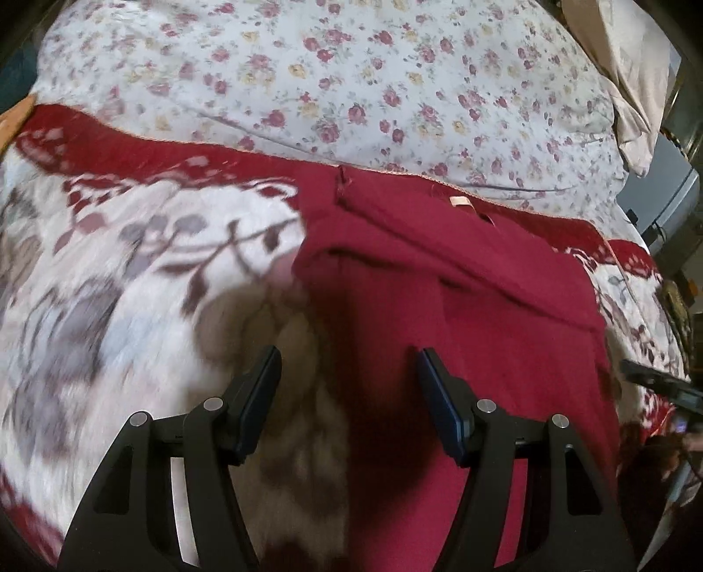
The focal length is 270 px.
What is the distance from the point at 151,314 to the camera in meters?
0.13

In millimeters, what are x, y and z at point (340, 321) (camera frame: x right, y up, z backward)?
(-4, -18, -152)

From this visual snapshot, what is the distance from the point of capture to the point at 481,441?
6.3 cm

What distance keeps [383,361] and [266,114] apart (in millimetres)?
336

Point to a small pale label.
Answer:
[459,200]

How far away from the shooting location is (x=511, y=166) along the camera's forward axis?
15.38 inches

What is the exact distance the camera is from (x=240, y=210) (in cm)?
20.7

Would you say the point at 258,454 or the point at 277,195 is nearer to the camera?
the point at 258,454

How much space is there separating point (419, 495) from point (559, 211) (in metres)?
0.64

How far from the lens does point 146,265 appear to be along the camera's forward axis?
148 millimetres

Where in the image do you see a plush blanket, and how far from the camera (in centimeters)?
[131, 273], 14.0 centimeters

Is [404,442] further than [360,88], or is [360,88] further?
[360,88]

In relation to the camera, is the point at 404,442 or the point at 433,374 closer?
the point at 433,374

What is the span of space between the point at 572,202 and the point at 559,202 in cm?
6.1

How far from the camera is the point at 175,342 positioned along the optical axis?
12.2cm

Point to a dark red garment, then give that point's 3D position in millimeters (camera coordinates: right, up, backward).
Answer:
(462, 308), at (80, -13, -178)

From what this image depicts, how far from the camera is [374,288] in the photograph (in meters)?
0.16

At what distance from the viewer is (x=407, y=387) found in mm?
126

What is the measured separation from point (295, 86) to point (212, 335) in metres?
0.33

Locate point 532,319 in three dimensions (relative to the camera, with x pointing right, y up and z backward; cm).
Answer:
(15.3, -2.5, -18.7)
